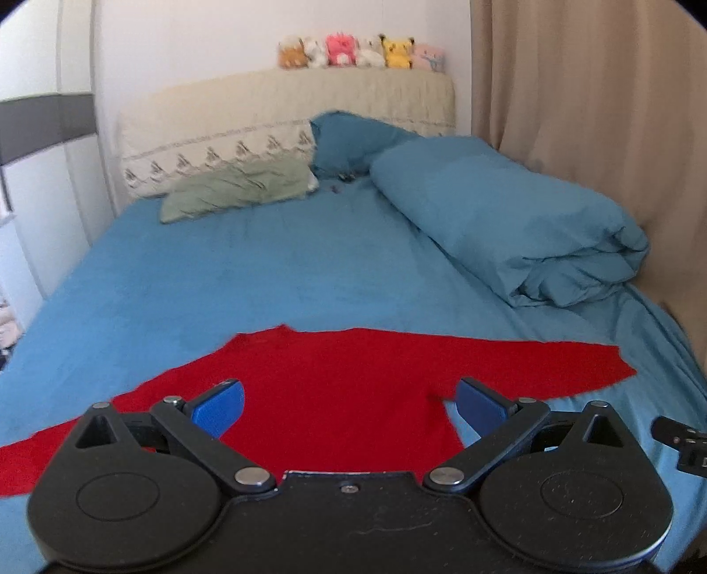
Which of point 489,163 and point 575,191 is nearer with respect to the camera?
point 575,191

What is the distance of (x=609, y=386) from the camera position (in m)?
0.41

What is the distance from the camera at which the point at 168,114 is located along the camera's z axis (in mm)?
1219

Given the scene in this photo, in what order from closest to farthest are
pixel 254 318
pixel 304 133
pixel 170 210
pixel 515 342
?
pixel 515 342
pixel 254 318
pixel 170 210
pixel 304 133

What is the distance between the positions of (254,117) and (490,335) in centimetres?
144.9

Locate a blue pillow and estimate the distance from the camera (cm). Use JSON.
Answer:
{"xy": [353, 141], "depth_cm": 136.4}

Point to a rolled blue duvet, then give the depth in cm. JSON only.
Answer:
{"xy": [508, 220], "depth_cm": 58.7}

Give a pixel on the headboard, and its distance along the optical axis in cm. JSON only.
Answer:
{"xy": [287, 106], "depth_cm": 135.5}

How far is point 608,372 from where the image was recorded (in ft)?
1.42

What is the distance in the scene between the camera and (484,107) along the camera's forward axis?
1102 mm

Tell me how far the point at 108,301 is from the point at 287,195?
753mm

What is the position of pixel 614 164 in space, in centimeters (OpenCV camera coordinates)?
(71.7, -39.4, 62.5)

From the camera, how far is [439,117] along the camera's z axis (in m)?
1.49

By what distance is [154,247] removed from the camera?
35.62 inches

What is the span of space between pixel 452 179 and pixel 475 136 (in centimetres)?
69.9

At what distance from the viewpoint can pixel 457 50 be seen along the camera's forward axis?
1.28 m

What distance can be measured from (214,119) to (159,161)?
340mm

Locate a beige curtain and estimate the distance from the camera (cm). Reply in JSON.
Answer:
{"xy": [596, 110], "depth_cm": 60.9}

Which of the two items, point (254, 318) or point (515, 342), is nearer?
point (515, 342)

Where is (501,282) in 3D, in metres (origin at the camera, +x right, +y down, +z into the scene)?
(0.277, -0.047, 0.570)

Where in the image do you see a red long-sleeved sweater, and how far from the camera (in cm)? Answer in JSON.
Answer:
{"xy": [353, 379], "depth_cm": 46.7}

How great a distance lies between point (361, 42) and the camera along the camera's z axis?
129.6cm

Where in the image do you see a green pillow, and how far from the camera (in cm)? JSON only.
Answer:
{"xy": [238, 187], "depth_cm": 113.1}
